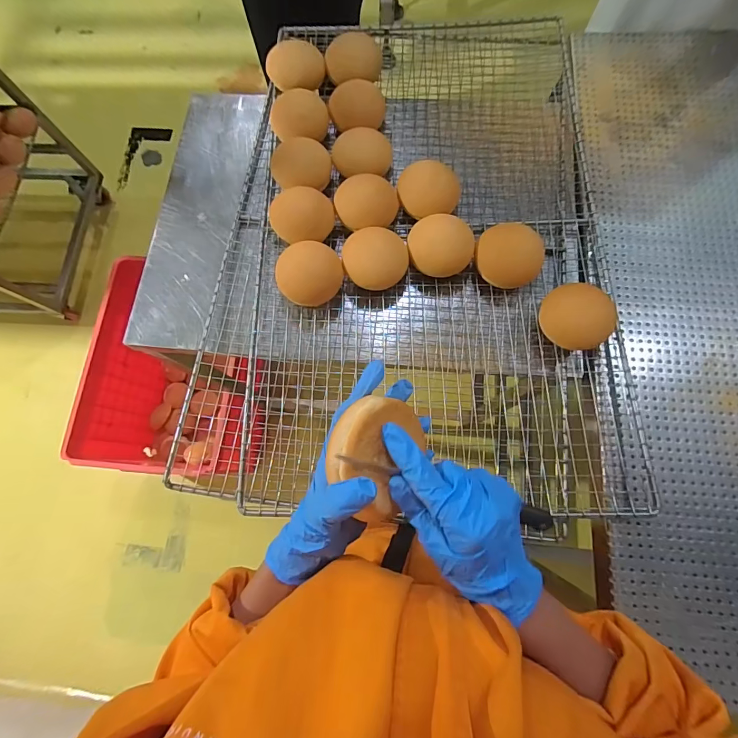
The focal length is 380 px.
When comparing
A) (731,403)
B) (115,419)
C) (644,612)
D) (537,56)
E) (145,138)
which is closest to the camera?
(644,612)

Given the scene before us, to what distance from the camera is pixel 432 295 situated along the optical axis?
23.20 inches

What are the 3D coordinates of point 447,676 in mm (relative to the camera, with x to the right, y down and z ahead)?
(43, 167, 208)

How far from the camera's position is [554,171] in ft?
2.13

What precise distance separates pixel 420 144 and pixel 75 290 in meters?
1.60

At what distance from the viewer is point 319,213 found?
0.58 m

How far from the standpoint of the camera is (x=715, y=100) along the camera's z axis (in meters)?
0.68

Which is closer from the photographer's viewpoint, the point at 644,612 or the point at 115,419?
the point at 644,612

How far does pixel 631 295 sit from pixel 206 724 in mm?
695

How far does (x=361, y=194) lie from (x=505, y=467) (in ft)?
1.48

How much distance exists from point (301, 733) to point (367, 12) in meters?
2.10

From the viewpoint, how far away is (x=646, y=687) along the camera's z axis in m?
0.28

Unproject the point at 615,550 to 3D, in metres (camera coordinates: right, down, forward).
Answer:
(0.322, 0.237, 0.499)

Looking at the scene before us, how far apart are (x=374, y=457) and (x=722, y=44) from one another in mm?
1012

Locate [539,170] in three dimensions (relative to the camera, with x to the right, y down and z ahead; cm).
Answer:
(29.0, -33.8, 65.1)

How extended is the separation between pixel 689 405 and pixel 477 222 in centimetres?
41.7

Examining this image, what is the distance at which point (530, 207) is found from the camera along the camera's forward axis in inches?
24.98

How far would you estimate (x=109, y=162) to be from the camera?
5.632 feet

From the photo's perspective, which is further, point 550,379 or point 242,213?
point 242,213

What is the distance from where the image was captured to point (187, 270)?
63.4 centimetres

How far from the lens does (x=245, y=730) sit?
0.20 meters

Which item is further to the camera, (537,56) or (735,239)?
(537,56)

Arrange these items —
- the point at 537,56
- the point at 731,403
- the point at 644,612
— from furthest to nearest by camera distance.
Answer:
the point at 537,56, the point at 731,403, the point at 644,612
